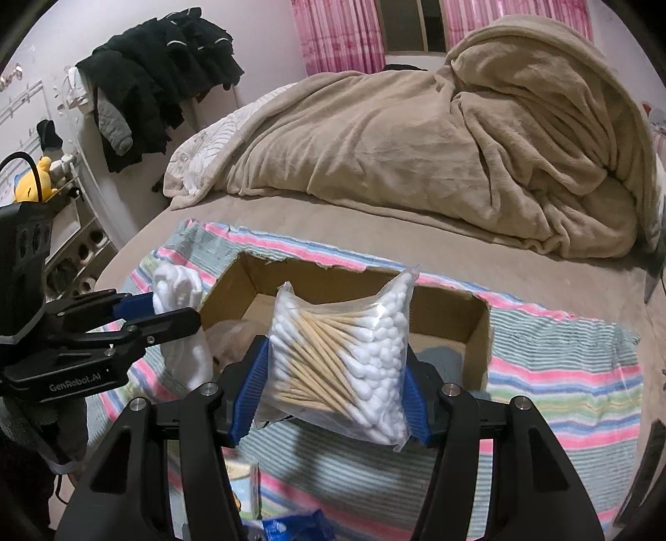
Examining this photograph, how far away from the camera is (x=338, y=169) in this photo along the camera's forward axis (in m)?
0.423

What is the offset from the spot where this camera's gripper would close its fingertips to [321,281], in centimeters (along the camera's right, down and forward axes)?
(-0.8, -2.7, 12.1)

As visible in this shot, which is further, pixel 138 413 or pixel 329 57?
pixel 329 57

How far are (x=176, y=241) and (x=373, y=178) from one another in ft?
1.154

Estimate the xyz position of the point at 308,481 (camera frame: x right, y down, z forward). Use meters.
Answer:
(-0.017, 0.177, 0.164)

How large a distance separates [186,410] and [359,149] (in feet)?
1.407

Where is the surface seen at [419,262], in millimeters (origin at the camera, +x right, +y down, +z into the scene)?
(130, -15, 350)

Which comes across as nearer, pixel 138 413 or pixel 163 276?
pixel 138 413

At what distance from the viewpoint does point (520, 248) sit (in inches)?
13.27

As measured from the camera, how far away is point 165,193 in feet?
2.257

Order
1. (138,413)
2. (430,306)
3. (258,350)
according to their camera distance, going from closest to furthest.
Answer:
1. (138,413)
2. (258,350)
3. (430,306)

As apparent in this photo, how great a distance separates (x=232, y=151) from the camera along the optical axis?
0.544m

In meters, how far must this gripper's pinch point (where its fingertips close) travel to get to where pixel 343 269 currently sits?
0.108

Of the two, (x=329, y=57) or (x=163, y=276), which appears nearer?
(x=163, y=276)

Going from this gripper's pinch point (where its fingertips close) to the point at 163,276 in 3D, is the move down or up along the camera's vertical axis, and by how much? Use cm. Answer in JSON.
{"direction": "up", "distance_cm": 3.4}

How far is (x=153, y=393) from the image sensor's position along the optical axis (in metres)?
0.219

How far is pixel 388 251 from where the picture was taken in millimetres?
376

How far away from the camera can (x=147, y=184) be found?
4.549ft

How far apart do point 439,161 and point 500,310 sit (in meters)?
0.237

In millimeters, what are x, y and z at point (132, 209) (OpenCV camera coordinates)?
(-1345, -434, 1337)

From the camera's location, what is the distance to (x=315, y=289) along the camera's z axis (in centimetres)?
26.1

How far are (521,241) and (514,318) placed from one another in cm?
19.1

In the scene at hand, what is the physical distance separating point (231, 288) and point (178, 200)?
0.544 meters

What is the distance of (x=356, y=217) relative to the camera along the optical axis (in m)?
0.445

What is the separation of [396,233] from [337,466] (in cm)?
34.0

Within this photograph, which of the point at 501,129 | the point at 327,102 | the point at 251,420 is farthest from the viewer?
the point at 327,102

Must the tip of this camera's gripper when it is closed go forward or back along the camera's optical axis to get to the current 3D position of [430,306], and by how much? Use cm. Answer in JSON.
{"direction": "forward", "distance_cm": 8.1}
